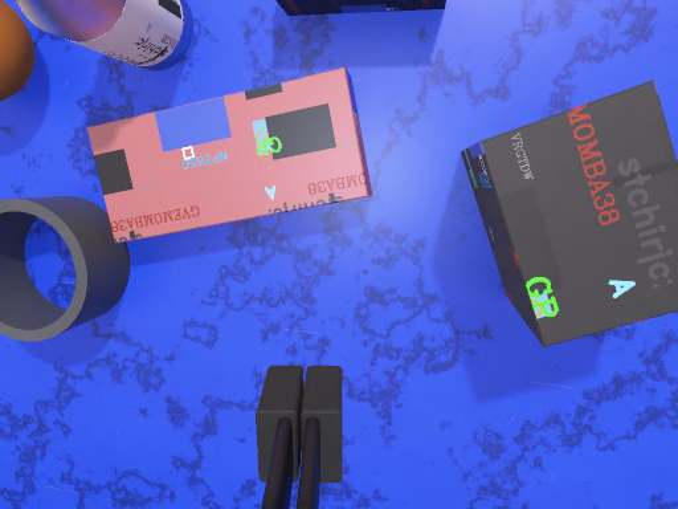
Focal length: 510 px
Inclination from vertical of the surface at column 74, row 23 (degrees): 30 degrees
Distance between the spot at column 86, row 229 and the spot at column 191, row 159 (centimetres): 8 cm
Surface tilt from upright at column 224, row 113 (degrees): 90 degrees
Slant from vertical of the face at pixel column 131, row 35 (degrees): 0 degrees
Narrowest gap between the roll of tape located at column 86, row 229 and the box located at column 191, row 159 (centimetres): 1 cm
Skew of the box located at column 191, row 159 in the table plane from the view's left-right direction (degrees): 11 degrees
